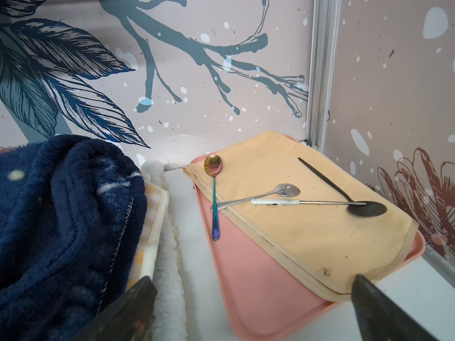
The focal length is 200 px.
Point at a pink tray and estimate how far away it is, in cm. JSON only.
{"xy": [257, 288], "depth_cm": 23.5}
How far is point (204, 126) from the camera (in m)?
0.50
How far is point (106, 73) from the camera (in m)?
0.40
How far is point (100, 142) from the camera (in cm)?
25.2
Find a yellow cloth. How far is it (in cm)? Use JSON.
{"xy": [302, 236], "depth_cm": 28.5}
